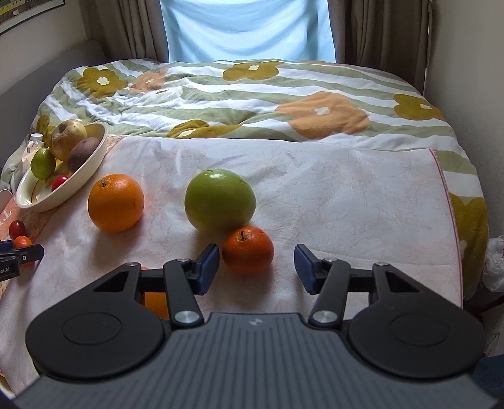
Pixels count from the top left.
### After a quarter turn to the left, which edge would the tangerine at (116, 198) be closer to, the bottom or top?
Bottom.

### Which way do you tap the tangerine at (116, 198), left or right in this view, to close the gap between it and the green apple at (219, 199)?
Right.

